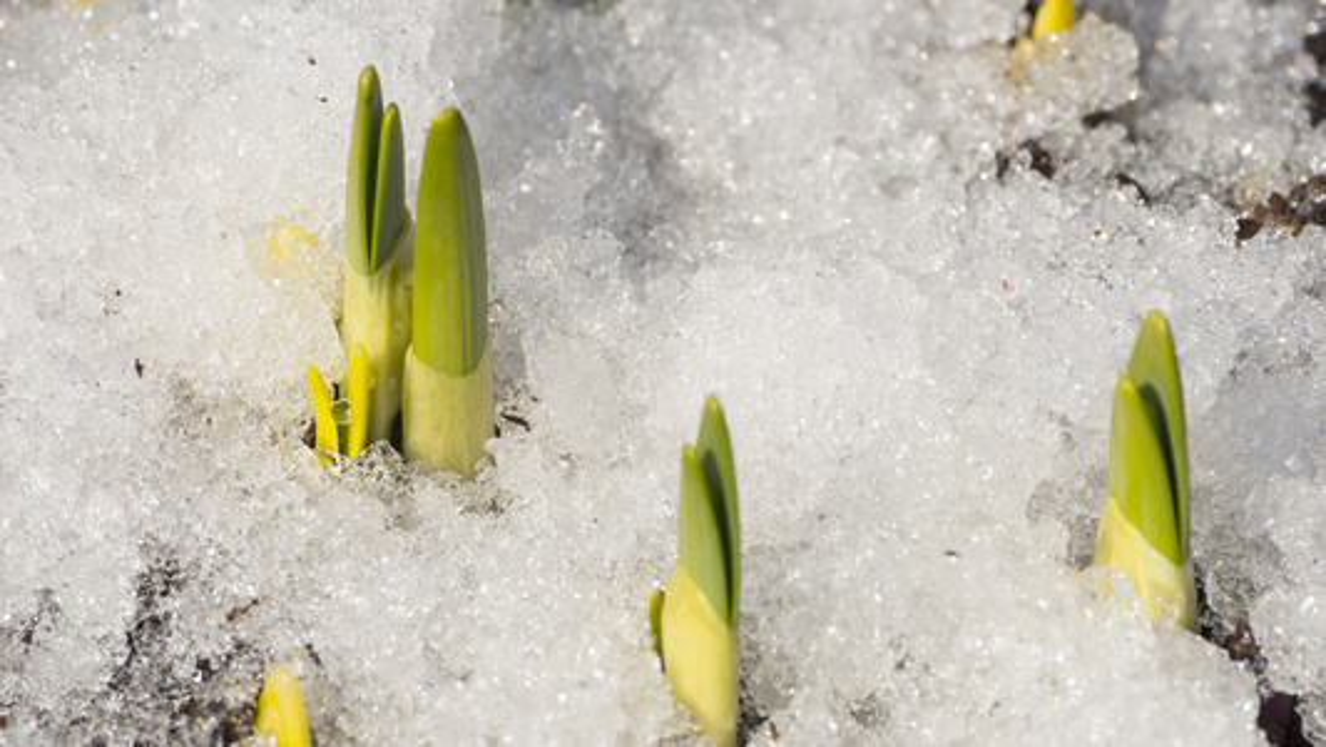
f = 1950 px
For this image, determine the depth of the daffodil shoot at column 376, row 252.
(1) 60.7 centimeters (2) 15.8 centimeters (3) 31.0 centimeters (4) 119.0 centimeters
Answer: 3
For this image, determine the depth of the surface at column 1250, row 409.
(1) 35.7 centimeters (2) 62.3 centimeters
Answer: 1
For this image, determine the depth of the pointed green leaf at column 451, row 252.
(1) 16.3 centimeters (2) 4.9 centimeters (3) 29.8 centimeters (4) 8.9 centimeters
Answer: 3
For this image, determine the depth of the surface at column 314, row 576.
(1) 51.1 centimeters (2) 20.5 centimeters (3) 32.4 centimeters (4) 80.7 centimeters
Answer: 3
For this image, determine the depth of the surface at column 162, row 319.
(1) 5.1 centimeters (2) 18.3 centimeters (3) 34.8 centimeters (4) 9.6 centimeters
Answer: 3
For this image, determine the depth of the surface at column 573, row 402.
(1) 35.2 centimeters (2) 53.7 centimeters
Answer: 1
